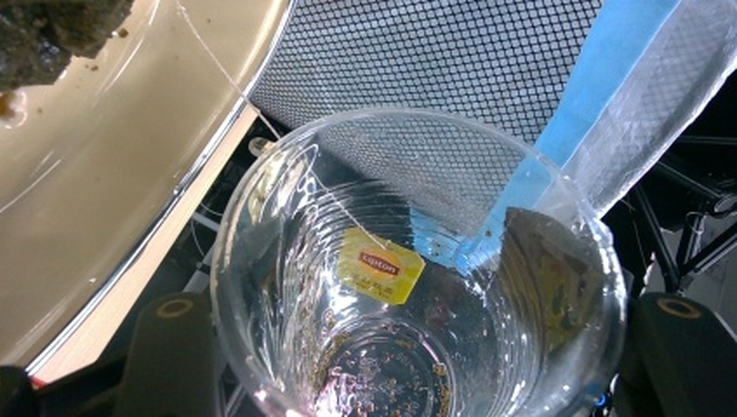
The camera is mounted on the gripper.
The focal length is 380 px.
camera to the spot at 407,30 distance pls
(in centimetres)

17.9

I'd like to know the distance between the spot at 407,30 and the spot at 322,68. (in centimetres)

5.1

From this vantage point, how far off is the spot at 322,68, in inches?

8.0

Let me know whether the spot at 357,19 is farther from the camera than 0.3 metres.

nope

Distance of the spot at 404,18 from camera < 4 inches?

nope

